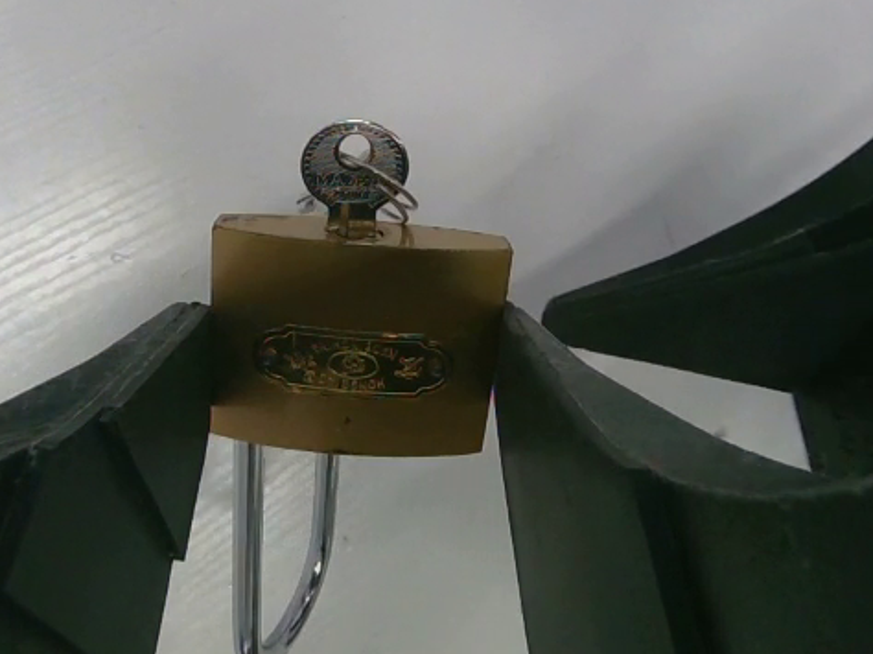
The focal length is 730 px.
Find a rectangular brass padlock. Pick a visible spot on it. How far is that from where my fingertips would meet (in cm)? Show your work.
Where the fingertips would meet: pixel (344, 315), depth: about 15.0 cm
Rectangular brass padlock: pixel (358, 323), depth: about 13.1 cm
Ahead = object depth - fingertip depth = 13.1 - 15.0 = -1.9 cm
Right of the fingertips: about 0.3 cm
Down from the fingertips: about -0.1 cm
Straight-line distance = sqrt(ahead^2 + right^2 + down^2) = sqrt((-1.9)^2 + 0.3^2 + (-0.1)^2) = 1.9 cm
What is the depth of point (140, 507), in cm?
10.1
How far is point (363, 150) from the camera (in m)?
0.147
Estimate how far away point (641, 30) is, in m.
0.308
